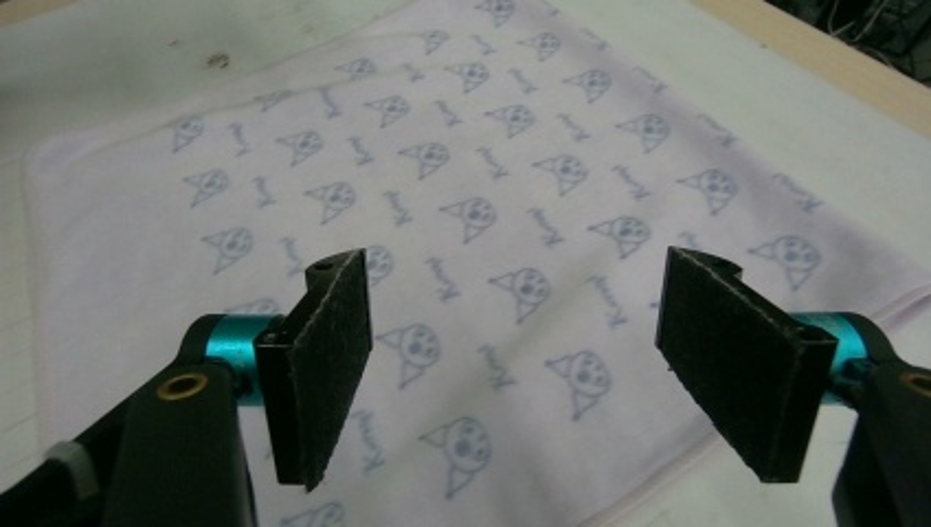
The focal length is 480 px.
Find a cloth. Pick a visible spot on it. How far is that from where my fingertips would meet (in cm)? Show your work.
Where the fingertips would meet: at (502, 290), depth ≈ 11.2 cm
Cloth: at (464, 143), depth ≈ 29.4 cm
Forward = object depth − fingertip depth = 29.4 − 11.2 = 18.2 cm
Right of the fingertips ≈ -0.9 cm
Down from the fingertips ≈ -8.0 cm
Straight-line distance = √(forward² + right² + down²) = √(18.2² + (-0.9)² + (-8.0)²) = 19.9 cm
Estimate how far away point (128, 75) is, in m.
0.360
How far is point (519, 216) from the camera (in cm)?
26.0
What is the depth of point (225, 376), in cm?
6.8
